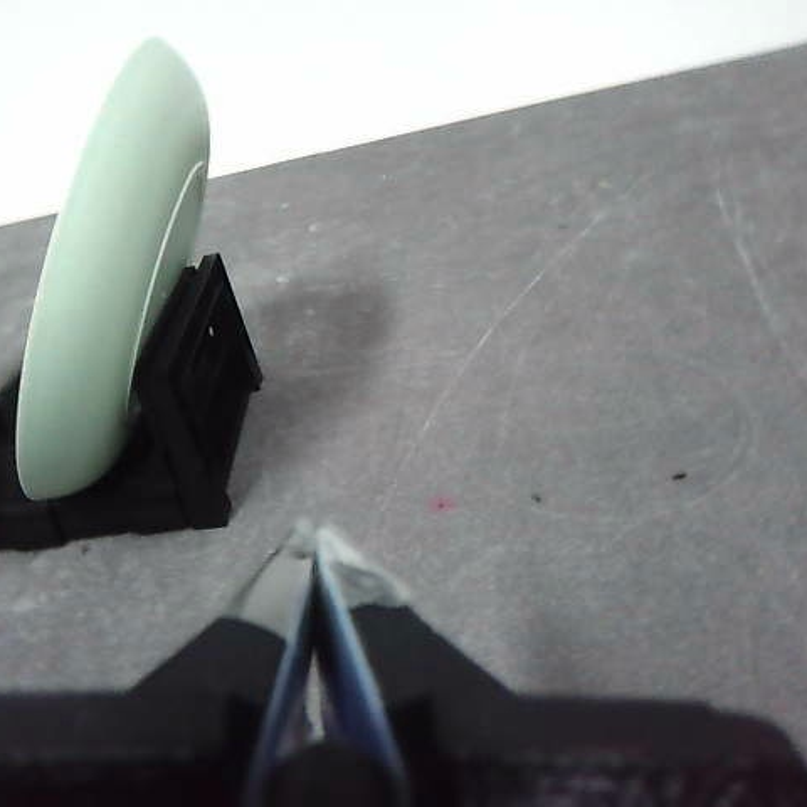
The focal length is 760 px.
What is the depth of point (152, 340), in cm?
29.6
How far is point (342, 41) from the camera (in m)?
0.694
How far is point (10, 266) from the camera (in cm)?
69.0
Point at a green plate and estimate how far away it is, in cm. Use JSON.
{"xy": [121, 244], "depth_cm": 24.8}
